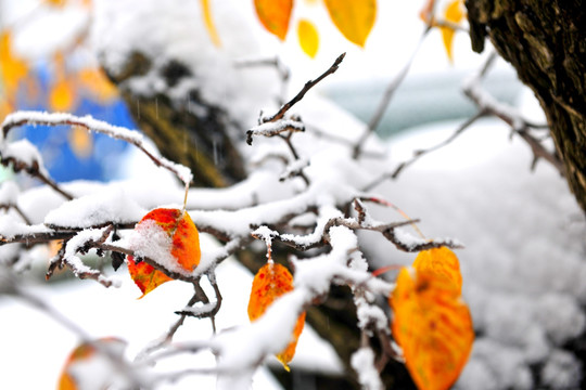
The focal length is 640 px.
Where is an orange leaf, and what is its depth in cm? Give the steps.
Location: (268, 295)
Endpoints: (265, 264), (288, 369)
Size in pixels = sqrt((288 - 265)^2 + (369 - 264)^2) = 107 px
Real size: about 7.0 cm
Distance = focal length * real size / size in pixels = 640 * 7.0 / 107 = 41.9 cm
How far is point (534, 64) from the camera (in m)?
0.499
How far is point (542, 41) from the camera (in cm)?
48.2
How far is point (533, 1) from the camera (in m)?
0.472
